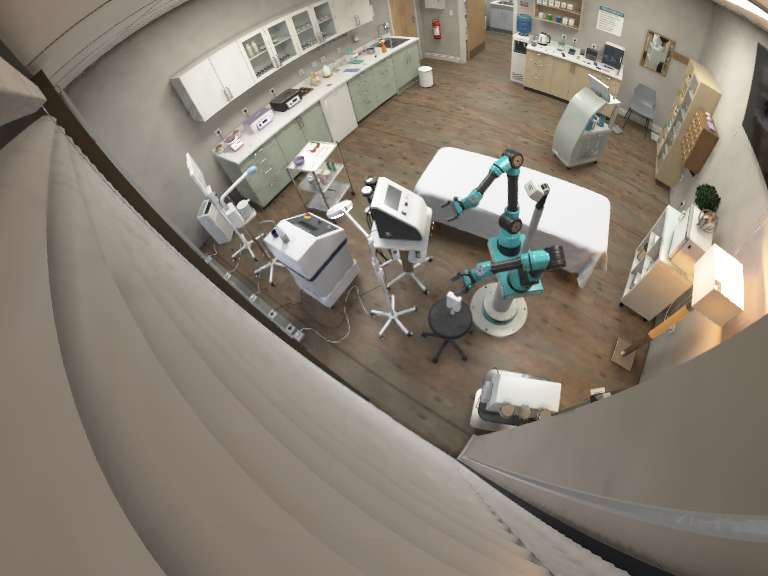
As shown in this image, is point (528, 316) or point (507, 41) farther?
point (507, 41)

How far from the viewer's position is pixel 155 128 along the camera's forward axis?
255.8cm

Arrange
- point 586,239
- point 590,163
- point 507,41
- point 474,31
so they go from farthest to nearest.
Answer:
point 507,41 → point 474,31 → point 590,163 → point 586,239

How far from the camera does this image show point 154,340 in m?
0.067

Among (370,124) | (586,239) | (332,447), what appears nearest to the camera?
(332,447)

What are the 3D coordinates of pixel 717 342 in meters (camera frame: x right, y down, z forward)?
(2.209, 0.361, 1.252)

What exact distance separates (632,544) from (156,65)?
416.5cm

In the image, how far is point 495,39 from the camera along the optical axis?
6030 mm

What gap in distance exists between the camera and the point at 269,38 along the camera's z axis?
2749 millimetres

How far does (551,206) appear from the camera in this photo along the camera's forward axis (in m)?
2.486

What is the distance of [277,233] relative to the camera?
226.4 cm

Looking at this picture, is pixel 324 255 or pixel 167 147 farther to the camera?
pixel 167 147

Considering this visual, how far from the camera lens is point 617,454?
0.972 ft

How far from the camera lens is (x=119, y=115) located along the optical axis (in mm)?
2120

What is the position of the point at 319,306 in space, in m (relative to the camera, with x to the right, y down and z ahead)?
(-0.644, 0.185, 3.133)

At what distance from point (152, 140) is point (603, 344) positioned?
509.7 cm

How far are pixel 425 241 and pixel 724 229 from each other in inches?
104.22

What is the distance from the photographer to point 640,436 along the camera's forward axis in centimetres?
26.8

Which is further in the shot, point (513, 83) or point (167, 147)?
point (513, 83)

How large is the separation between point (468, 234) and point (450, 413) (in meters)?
1.829

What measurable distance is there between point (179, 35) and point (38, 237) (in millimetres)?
4011

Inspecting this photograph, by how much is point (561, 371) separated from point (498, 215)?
4.845 feet

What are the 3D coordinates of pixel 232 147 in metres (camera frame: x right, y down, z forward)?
(-1.784, -1.654, 3.209)
